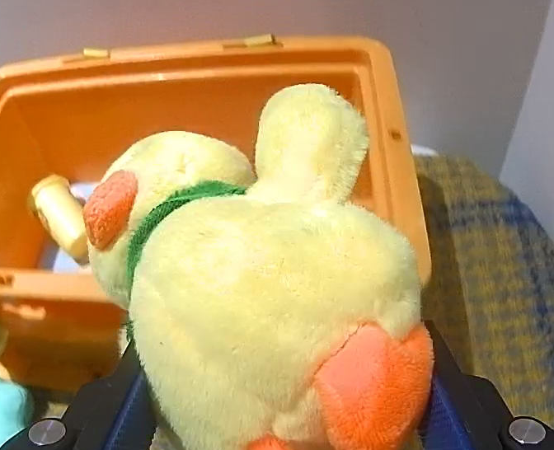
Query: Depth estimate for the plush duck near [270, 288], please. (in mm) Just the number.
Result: 87
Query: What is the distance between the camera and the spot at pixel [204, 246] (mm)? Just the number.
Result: 93
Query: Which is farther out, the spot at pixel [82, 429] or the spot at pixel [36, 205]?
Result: spot at pixel [36, 205]
